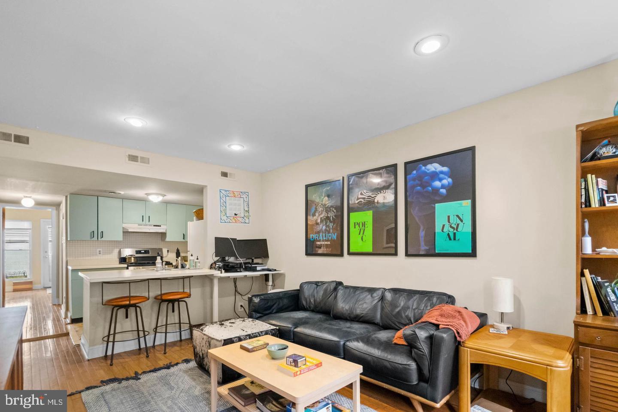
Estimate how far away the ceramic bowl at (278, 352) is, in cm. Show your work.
Endpoints: (266, 348), (288, 348)
True size ≈ 16.2 cm
Apparent size = 288 - 266 = 22 px
Focal length ≈ 310 px
Depth = focal length · true size / apparent size = 310 · 16.2 / 22 = 228.3 cm
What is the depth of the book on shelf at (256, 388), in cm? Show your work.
Endpoints: (243, 383), (269, 390)
True size ≈ 20.7 cm
Apparent size = √((269 - 243)² + (390 - 383)²) = 27 px
Depth = focal length · true size / apparent size = 310 · 20.7 / 27 = 237.7 cm
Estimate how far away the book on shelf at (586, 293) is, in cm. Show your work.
Endpoints: (582, 276), (591, 314)
True size ≈ 26.7 cm
Apparent size = √((591 - 582)² + (314 - 276)²) = 39 px
Depth = focal length · true size / apparent size = 310 · 26.7 / 39 = 212.2 cm
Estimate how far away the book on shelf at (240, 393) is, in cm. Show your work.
Endpoints: (233, 386), (254, 404)
True size ≈ 20.2 cm
Apparent size = √((254 - 233)² + (404 - 386)²) = 28 px
Depth = focal length · true size / apparent size = 310 · 20.2 / 28 = 223.6 cm
